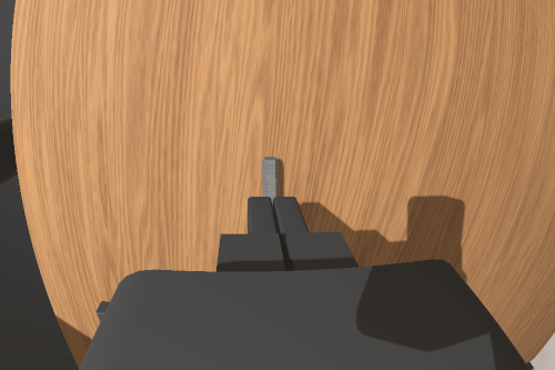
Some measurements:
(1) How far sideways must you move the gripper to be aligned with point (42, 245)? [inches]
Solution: Roughly 6.9 inches to the left for point (42, 245).
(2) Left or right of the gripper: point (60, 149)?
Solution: Point (60, 149)? left.
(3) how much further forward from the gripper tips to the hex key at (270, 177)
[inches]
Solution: Roughly 0.8 inches ahead of the tips.
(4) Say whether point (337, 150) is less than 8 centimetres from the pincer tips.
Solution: Yes
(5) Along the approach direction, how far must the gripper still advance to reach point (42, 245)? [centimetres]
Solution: 2.3 centimetres or so.
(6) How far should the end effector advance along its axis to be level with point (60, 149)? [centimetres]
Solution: Around 2.6 centimetres to go.
